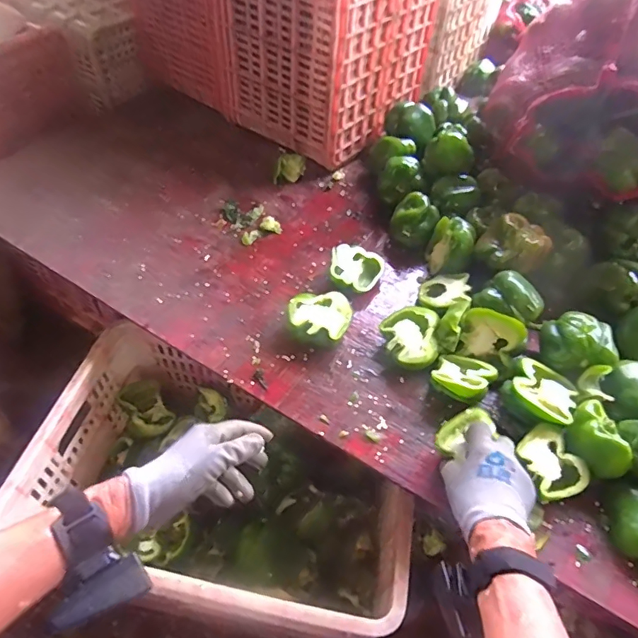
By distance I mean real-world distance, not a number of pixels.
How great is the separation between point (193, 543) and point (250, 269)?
0.432 meters

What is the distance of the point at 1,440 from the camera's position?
2.886 ft

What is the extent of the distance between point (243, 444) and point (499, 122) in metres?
0.698

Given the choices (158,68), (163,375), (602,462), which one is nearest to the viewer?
(602,462)

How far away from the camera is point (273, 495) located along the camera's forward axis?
0.753 metres

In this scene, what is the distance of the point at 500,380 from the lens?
2.142 feet

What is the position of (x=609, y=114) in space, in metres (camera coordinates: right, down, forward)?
(0.438, -0.308, 0.718)

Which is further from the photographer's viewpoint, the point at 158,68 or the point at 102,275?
the point at 158,68

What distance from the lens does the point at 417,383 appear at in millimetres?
657

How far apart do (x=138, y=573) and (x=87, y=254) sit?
1.885 ft

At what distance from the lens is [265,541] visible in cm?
69.7

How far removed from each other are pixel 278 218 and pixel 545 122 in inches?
18.59

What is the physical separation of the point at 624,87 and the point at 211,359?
2.363ft

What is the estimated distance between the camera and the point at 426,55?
110.1 cm

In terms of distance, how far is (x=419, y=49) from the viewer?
1.059m

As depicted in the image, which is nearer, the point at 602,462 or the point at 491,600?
the point at 491,600

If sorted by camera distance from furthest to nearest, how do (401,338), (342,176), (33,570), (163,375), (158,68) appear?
(158,68) > (342,176) > (163,375) > (401,338) > (33,570)

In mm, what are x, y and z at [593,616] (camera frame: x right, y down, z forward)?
(413, 447, 716)

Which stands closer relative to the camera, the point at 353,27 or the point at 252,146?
the point at 353,27

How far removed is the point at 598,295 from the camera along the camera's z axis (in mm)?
724

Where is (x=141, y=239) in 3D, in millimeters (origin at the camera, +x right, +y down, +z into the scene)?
(-306, -137, 820)

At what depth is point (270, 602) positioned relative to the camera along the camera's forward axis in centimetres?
53.8

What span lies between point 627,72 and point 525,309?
0.388 m
